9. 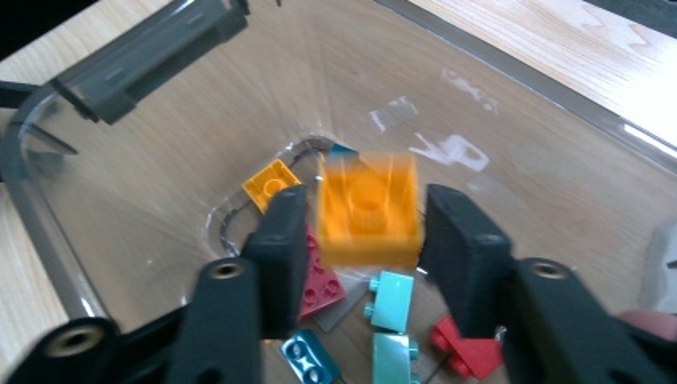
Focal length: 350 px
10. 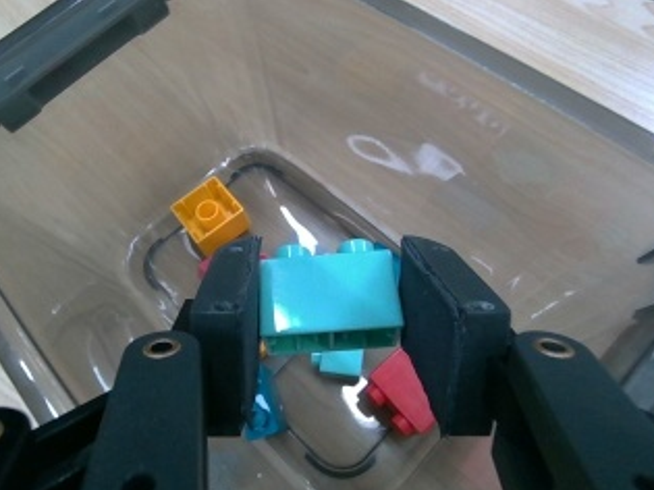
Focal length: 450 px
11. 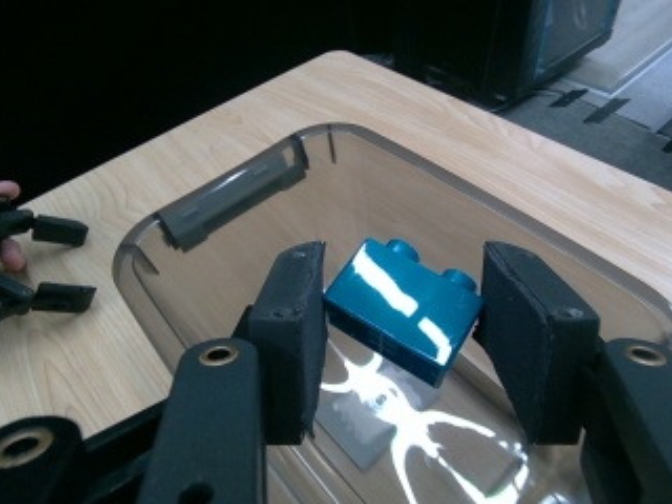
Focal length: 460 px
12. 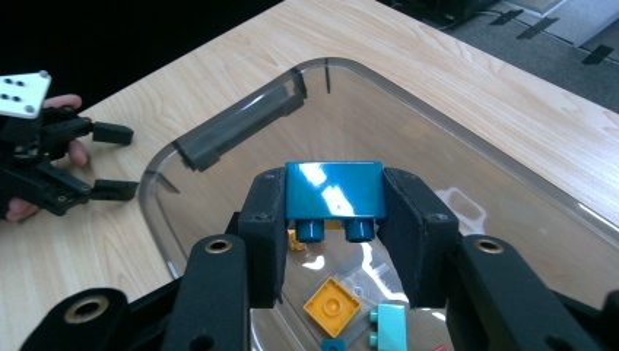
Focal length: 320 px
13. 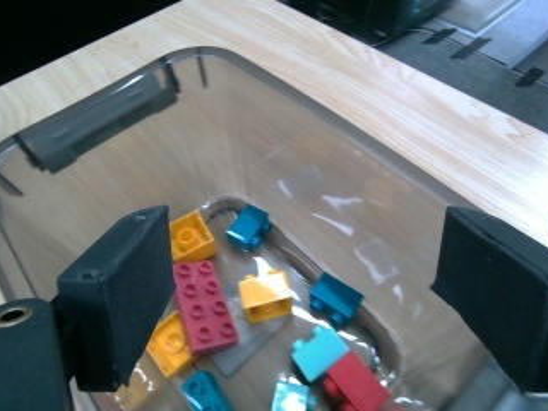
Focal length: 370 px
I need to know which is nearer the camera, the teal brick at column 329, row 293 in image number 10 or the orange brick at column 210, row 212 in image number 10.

The teal brick.

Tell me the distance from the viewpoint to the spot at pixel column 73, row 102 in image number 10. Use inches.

~7.7in.

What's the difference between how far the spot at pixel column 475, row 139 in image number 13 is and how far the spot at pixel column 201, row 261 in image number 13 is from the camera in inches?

~2.7in.

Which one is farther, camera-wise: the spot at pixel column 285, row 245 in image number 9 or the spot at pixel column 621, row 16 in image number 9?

The spot at pixel column 621, row 16 in image number 9.

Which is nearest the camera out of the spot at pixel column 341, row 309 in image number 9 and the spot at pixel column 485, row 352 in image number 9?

The spot at pixel column 485, row 352 in image number 9.

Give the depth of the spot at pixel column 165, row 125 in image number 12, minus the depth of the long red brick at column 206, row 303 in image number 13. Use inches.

5.9in.

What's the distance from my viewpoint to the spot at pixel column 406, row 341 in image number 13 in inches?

~9.5in.

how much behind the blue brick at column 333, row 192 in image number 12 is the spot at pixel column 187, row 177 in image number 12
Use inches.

~4.2in.

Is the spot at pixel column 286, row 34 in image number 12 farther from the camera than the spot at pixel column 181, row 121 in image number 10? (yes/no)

Yes.

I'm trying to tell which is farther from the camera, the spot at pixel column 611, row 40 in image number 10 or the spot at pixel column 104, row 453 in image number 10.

The spot at pixel column 611, row 40 in image number 10.

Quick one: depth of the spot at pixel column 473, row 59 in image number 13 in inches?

~55.5in.

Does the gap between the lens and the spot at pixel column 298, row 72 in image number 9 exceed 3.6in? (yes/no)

Yes.

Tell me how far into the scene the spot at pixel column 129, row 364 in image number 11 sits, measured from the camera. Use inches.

~13.6in.

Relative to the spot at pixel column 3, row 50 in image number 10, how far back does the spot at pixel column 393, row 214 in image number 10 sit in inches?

~3.3in.

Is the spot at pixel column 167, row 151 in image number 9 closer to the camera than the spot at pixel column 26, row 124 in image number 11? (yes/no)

Yes.

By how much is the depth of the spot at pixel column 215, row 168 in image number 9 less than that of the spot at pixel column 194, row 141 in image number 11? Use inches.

11.3in.

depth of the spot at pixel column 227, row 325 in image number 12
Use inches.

~1.9in.

